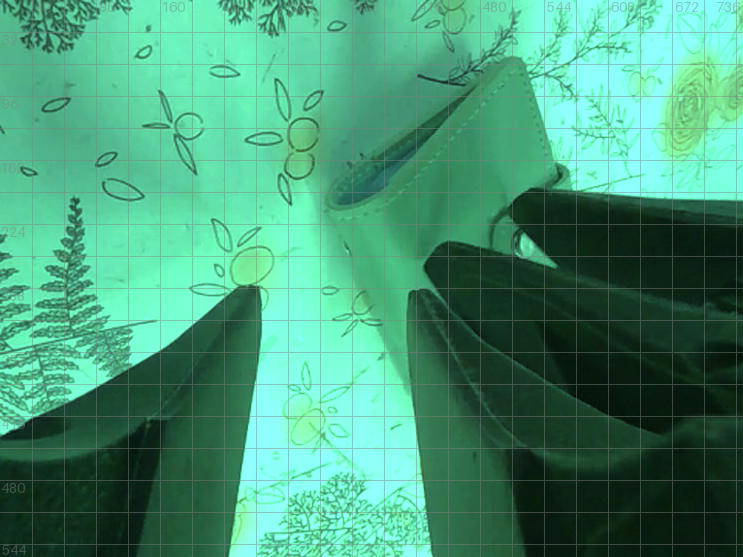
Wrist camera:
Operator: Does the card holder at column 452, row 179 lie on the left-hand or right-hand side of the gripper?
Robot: right
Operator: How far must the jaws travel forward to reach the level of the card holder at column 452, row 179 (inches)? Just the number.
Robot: 1.7
